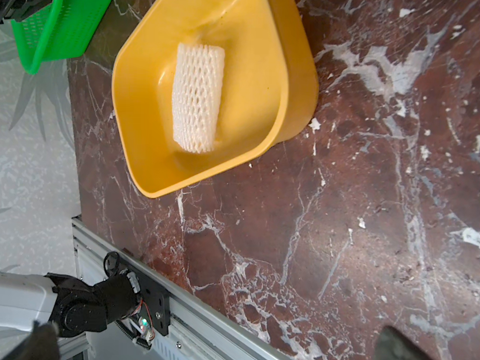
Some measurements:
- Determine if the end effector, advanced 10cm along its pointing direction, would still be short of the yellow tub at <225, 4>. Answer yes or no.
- Yes
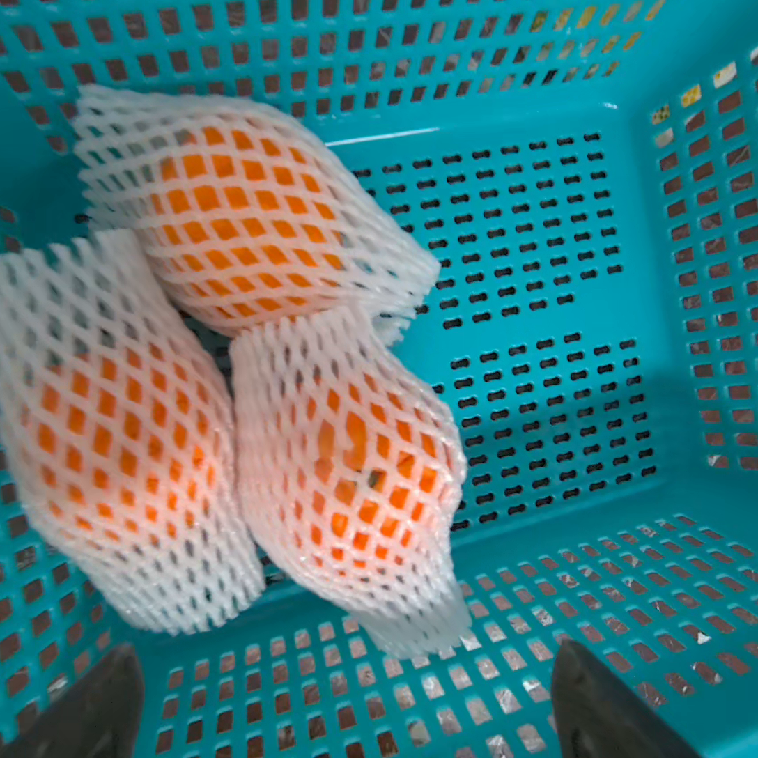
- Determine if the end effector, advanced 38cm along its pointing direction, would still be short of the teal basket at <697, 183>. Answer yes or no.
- No
